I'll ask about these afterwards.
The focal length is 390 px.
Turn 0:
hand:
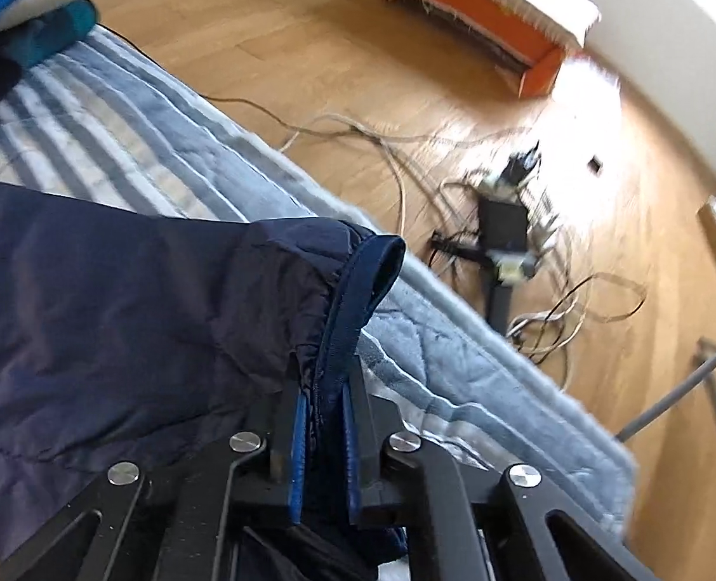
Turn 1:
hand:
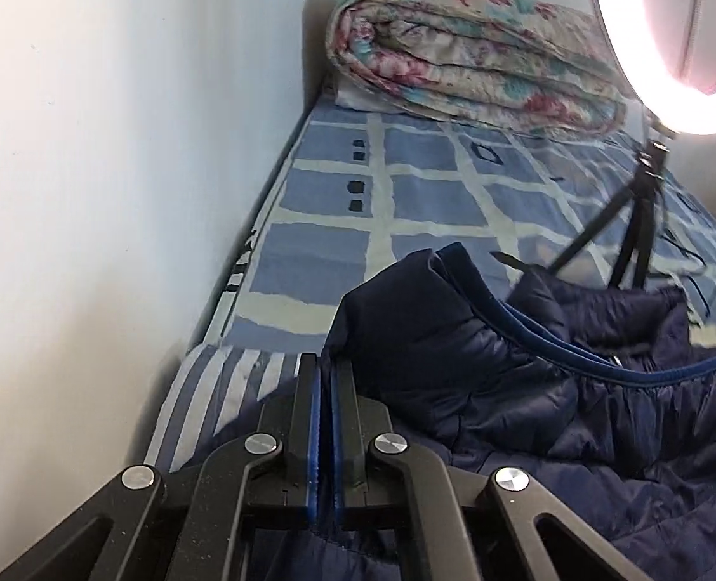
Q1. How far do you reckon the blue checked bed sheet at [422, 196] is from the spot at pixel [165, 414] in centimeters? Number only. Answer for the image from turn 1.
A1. 42.0

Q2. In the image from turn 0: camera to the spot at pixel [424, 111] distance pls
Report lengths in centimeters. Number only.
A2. 85.4

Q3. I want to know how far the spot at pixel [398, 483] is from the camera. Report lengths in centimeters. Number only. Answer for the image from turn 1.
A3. 7.1

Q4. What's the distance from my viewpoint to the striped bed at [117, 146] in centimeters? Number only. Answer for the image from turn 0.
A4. 21.4

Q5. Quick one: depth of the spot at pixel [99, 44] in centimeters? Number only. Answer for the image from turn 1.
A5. 12.7

